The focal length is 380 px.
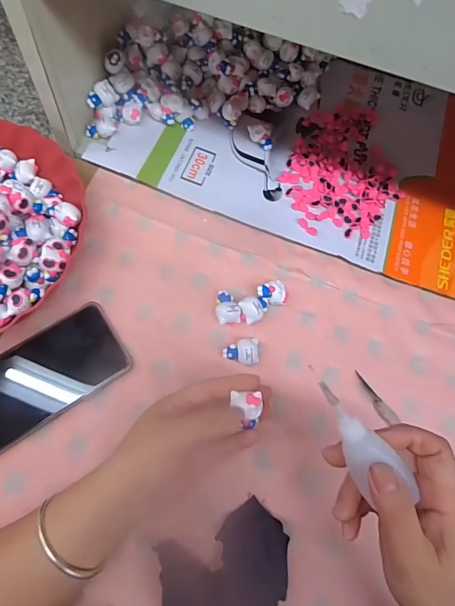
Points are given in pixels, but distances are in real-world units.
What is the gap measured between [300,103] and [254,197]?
0.157 metres

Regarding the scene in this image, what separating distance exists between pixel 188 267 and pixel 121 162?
14.3cm

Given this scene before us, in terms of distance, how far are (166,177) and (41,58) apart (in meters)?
0.164

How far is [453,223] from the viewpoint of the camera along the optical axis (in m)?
0.451

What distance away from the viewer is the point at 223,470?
1.111 feet

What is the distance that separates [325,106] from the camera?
0.480m

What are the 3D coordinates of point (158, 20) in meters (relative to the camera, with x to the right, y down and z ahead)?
(-0.080, -0.327, 0.394)

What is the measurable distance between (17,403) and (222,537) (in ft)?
0.688

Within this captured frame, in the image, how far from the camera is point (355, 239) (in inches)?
16.71

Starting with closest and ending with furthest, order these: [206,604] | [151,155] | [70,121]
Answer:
[206,604] → [70,121] → [151,155]

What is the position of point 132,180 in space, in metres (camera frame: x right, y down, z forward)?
(-0.109, -0.141, 0.408)

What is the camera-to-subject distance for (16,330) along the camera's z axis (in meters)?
0.357

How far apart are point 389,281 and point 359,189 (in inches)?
4.39

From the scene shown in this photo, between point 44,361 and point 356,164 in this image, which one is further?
point 356,164

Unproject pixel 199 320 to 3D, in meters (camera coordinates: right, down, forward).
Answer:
(-0.029, 0.016, 0.386)

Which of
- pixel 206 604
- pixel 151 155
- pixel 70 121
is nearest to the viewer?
pixel 206 604

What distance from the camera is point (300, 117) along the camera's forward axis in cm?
46.9

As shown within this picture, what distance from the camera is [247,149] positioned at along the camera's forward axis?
0.443 meters

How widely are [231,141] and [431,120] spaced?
26.6cm

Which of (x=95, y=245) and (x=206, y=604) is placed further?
(x=95, y=245)

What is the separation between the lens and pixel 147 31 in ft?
1.228

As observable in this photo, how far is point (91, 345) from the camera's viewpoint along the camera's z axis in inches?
14.40

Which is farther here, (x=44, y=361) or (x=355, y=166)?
(x=355, y=166)
